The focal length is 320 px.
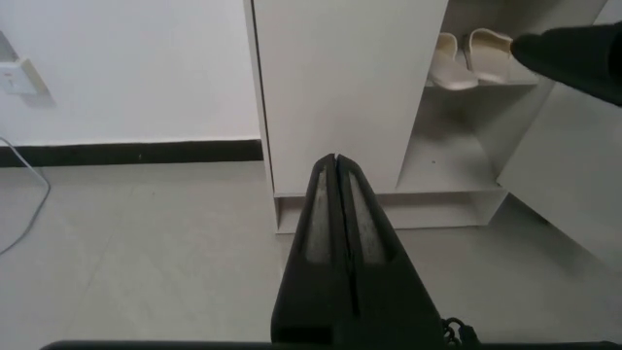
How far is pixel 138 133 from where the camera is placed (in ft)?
3.103

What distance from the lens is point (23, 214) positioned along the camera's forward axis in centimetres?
88.7

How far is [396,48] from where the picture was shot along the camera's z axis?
489mm

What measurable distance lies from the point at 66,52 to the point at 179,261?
0.577m

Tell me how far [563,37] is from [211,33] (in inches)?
27.16

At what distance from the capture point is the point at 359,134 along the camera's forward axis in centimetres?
60.4

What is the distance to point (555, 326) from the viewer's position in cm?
69.2

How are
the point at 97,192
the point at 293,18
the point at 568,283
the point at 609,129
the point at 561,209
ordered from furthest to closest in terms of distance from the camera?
the point at 97,192 → the point at 568,283 → the point at 561,209 → the point at 609,129 → the point at 293,18

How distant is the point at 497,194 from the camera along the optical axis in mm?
792

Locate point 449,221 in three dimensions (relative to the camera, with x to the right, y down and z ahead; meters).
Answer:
(0.385, 0.116, 0.862)

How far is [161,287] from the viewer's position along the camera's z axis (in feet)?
2.449

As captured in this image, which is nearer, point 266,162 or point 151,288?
point 266,162

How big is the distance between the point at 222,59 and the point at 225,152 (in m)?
0.296

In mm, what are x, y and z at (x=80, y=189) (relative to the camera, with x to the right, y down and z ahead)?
(-678, 31, 947)

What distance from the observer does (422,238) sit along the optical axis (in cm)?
84.5

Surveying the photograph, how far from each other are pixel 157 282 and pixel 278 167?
411 mm

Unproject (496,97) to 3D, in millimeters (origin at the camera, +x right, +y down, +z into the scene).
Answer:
(463, -199, 777)

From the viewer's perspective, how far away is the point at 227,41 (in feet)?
2.534

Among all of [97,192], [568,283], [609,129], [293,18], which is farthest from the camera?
[97,192]

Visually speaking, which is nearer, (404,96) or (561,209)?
(404,96)

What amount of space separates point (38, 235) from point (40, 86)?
0.392 meters

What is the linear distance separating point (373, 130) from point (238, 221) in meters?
0.466
